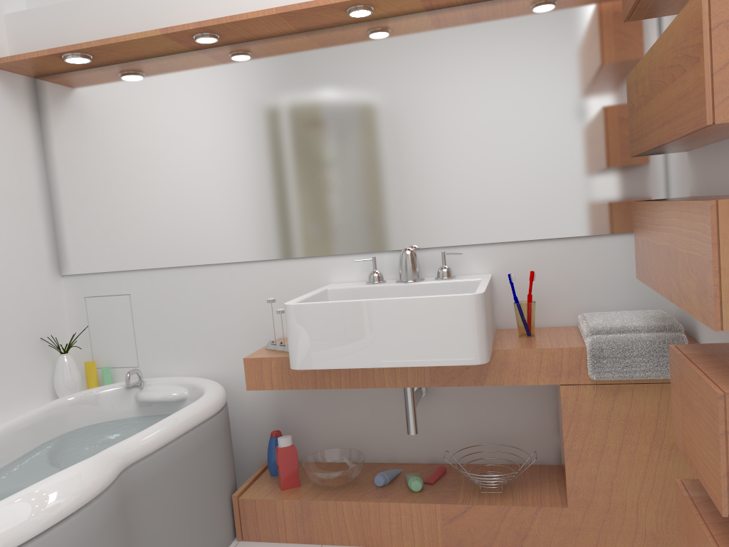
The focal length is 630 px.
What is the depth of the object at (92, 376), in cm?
288.0
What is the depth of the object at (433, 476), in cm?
242.2
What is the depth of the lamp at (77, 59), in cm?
254.0
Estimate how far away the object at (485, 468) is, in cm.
229.1
